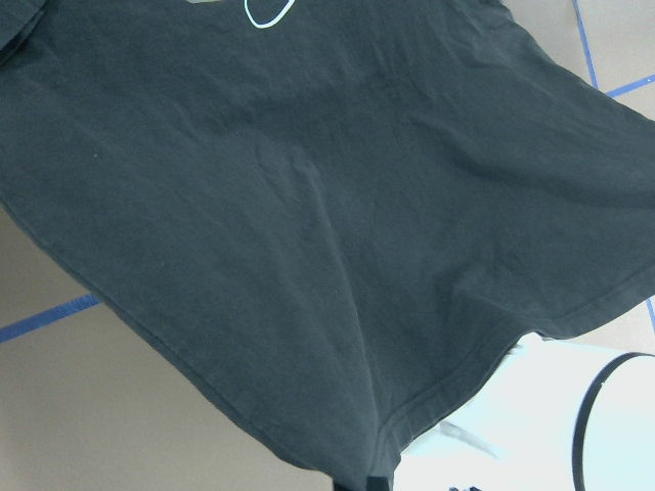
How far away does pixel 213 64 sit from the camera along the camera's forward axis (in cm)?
39.3

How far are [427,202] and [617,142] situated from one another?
0.818 ft

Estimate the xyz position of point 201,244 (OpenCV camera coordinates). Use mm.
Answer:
(-84, -2, 315)

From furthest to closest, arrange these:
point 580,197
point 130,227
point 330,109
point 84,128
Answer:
point 580,197 > point 330,109 > point 84,128 > point 130,227

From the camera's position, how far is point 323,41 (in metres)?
0.442

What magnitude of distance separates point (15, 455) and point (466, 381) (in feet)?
1.072

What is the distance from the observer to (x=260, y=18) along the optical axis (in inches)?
16.47

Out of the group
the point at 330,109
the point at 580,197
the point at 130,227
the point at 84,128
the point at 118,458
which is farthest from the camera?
the point at 580,197

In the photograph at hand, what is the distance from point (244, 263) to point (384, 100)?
24.1 cm

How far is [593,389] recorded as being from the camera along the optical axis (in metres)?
0.308

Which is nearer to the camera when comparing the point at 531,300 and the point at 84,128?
the point at 84,128

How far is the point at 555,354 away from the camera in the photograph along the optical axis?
33.5 cm

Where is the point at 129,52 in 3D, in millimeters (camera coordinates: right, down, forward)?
(-154, -152, 369)

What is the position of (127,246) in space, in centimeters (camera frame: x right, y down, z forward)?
(-12.6, -0.1, 30.0)

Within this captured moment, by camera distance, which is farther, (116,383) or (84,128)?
(116,383)

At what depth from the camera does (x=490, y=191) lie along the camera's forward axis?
0.480 meters

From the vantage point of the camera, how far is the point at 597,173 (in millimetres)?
502

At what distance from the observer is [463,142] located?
18.92 inches

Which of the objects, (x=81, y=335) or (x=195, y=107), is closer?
(x=81, y=335)

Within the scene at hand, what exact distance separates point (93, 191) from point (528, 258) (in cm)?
38.1

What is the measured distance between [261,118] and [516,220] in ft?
0.879

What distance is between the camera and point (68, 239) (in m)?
0.298

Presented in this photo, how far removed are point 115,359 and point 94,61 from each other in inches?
8.92
